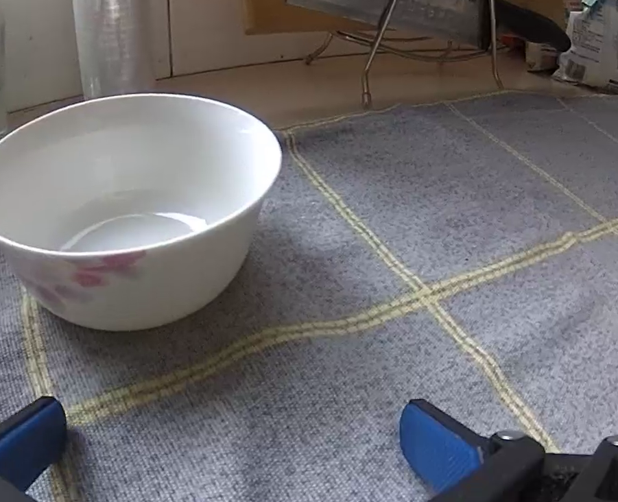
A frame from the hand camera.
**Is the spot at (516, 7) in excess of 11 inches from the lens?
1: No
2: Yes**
2

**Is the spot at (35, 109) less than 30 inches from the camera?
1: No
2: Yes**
2

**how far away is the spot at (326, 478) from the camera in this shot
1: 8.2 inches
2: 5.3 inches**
2

